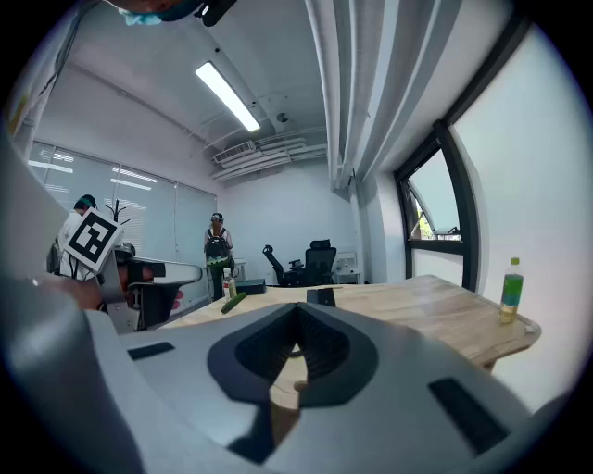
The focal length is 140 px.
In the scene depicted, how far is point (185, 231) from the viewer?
2.241 metres

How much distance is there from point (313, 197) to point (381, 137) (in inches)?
67.94

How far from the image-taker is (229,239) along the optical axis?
199.8 centimetres

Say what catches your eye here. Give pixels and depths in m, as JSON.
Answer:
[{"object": "person", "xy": [218, 245], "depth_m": 1.760}, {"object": "telephone", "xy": [321, 297], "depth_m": 0.535}]

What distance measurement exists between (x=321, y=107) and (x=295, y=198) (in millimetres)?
1754

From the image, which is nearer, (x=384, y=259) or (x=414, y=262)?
(x=414, y=262)

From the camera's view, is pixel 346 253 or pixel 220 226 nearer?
pixel 220 226

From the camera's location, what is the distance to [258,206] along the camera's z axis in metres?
2.998

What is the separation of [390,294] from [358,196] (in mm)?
2064

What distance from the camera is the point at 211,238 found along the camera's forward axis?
1.777 m

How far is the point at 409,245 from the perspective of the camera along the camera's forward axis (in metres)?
1.336

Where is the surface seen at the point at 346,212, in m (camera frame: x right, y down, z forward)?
(0.983, -0.421, 2.566)

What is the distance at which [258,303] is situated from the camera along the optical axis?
2.298ft

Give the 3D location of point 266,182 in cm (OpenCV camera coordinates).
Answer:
(-65.2, -115.4, 298.0)

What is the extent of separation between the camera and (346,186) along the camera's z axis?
8.377 feet

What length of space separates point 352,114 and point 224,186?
331.6 cm

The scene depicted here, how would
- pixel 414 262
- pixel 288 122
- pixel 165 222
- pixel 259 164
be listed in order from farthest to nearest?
pixel 259 164 > pixel 288 122 > pixel 165 222 > pixel 414 262

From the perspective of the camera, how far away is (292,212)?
2818 millimetres
